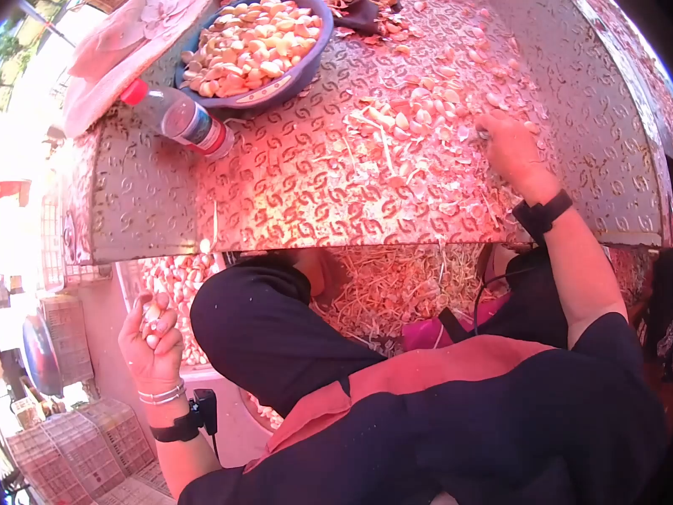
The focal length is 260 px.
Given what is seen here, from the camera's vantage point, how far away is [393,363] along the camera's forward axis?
297mm

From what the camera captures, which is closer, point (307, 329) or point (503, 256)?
point (307, 329)

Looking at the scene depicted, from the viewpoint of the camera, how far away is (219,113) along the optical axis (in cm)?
39.9

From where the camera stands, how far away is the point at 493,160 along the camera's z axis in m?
0.286

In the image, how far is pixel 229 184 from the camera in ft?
1.314

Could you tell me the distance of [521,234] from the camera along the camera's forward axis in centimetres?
33.1

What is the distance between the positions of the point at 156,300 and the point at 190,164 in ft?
0.849

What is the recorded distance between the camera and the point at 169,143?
327 mm

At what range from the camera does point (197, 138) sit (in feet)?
0.999

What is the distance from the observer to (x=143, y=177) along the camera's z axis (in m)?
0.278

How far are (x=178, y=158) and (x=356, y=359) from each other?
440 mm

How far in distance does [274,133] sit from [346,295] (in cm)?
48.0

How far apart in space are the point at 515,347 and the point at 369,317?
1.680 ft

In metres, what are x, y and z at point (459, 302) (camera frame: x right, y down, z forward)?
(0.335, 0.131, 0.635)

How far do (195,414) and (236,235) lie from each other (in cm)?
28.5

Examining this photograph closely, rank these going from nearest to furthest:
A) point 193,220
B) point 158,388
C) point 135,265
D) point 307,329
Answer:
point 158,388, point 307,329, point 193,220, point 135,265

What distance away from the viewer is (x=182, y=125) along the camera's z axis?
269mm

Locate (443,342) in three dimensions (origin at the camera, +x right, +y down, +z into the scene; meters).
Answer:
(0.263, 0.215, 0.567)

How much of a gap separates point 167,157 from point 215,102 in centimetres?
12.0

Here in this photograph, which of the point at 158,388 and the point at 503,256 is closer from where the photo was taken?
the point at 158,388

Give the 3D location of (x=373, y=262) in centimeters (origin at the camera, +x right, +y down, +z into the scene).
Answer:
(9.9, 2.7, 69.7)

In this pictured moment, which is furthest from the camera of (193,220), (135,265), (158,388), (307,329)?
(135,265)
